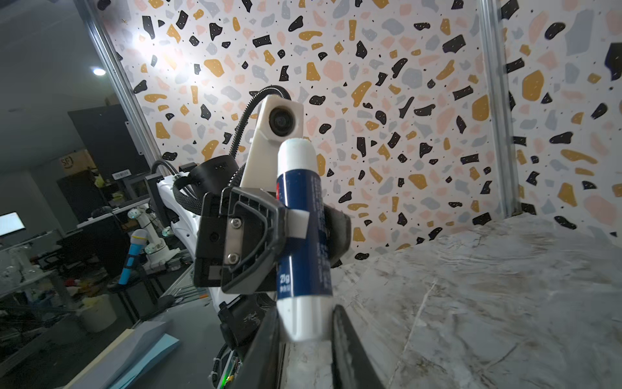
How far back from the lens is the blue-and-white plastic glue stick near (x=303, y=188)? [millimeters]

110mm

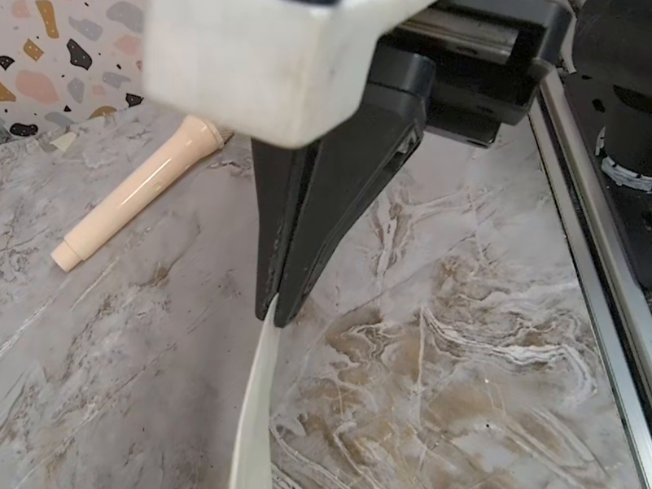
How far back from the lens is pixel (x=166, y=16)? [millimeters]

78mm

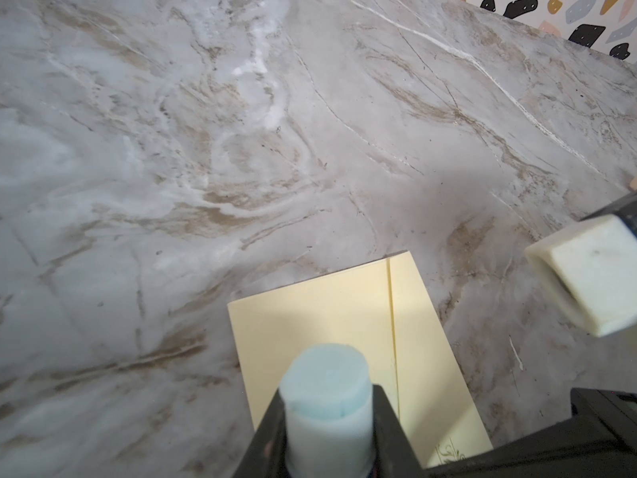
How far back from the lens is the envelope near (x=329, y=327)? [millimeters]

136mm

